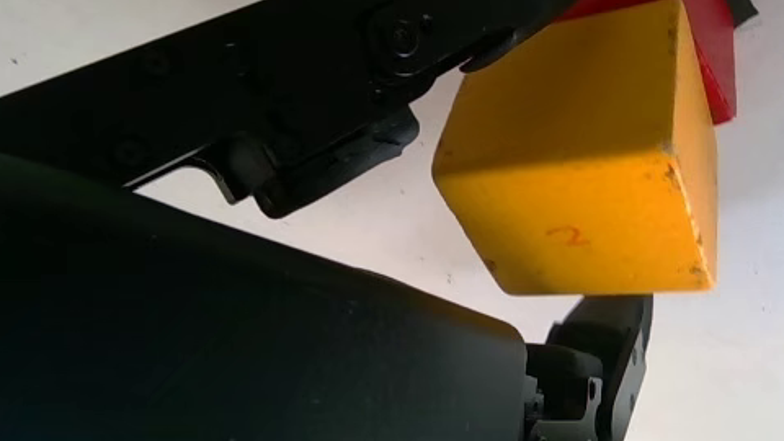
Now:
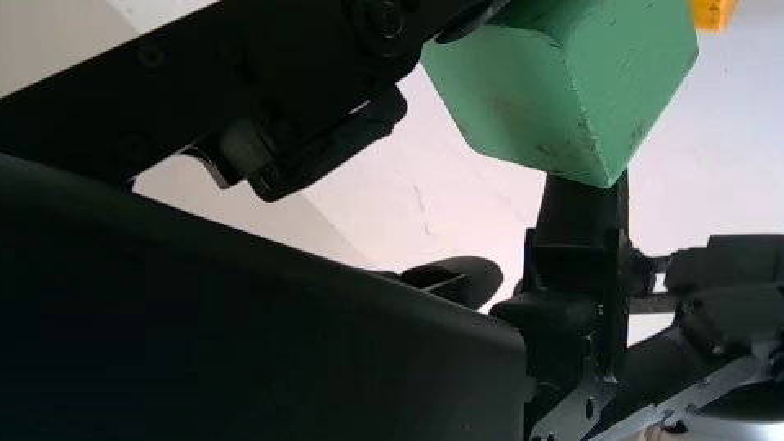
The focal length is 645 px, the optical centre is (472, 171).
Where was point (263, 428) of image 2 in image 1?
on the gripper
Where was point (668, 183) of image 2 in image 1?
[699, 370]
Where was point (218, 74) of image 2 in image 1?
on the gripper
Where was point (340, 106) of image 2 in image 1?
on the gripper
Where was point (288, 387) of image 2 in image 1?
on the gripper
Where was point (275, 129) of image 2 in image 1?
on the gripper
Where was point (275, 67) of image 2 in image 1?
on the gripper
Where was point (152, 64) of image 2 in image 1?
on the gripper
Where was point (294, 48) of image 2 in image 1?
on the gripper
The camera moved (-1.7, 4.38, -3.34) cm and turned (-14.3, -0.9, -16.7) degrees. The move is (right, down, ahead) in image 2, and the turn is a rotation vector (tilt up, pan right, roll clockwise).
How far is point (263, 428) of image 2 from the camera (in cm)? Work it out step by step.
Match in image 1: it moves with the camera, so can't triangulate
Depth: about 6.1 cm
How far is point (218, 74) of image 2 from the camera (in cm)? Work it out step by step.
Match in image 1: it moves with the camera, so can't triangulate
Depth: about 7.8 cm
